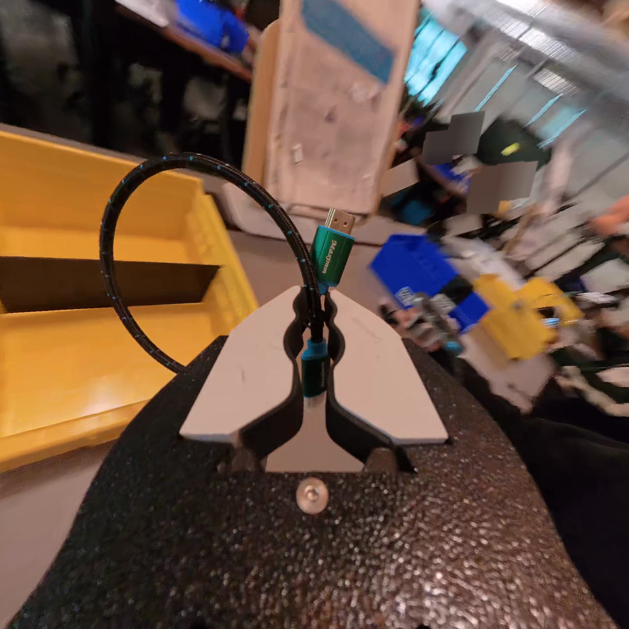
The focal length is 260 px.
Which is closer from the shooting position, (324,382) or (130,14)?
(324,382)

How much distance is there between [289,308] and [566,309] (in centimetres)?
177.8

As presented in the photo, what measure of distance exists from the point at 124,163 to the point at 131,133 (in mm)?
1835

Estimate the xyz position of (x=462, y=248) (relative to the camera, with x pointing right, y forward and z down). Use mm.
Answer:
(780, 1395, -347)

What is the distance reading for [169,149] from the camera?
5.478 feet

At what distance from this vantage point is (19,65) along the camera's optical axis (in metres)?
1.497

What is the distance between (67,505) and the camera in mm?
204

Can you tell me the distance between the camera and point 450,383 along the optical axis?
77 millimetres

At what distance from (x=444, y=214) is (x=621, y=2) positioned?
351.1 centimetres

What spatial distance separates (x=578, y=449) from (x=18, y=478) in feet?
2.261

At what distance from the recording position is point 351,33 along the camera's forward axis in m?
0.401

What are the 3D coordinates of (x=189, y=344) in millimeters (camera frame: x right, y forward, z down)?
(-155, 328, 37)

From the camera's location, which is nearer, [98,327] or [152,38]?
[98,327]

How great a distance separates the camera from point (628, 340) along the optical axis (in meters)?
1.124

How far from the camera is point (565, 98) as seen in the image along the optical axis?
4831mm

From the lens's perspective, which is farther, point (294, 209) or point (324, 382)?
point (294, 209)

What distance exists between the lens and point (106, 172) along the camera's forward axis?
31.1cm

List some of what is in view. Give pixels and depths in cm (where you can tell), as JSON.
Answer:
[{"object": "grey table", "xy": [265, 245], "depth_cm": 53.3}, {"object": "black divider", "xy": [98, 283]}, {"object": "short black braided HDMI cable", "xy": [112, 218]}, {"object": "yellow bin", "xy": [85, 340], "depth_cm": 27.2}]
